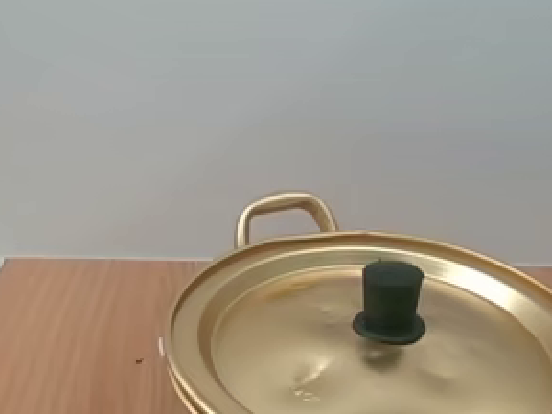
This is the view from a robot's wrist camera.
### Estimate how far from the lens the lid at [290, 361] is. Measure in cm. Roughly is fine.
Maybe 27 centimeters.

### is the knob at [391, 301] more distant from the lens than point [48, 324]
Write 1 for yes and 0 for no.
0

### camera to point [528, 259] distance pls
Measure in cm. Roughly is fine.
I'd estimate 51 centimeters.

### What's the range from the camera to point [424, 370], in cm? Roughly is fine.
The depth is 26 centimeters.

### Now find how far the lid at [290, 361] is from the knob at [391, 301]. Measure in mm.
Estimated: 43 millimeters.

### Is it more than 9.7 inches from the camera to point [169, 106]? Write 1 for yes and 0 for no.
1

